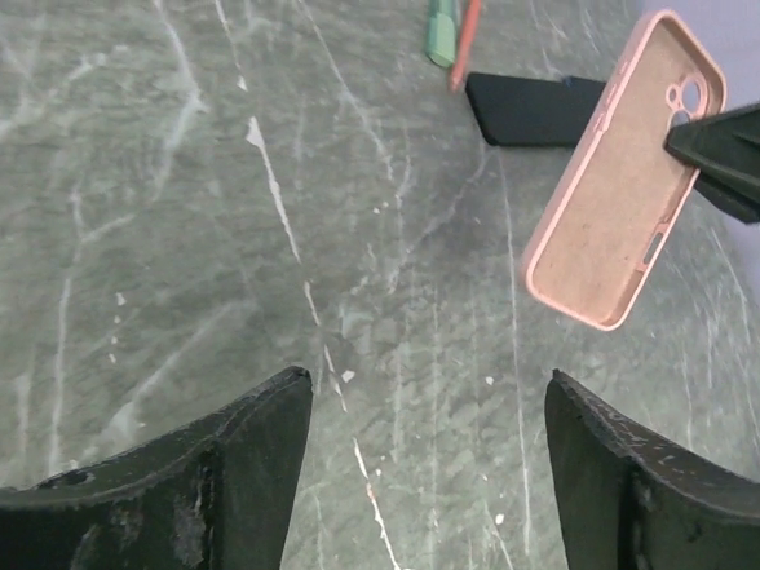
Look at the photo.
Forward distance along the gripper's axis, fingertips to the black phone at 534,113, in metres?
0.405m

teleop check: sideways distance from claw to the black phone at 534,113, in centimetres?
Right by 8.2cm

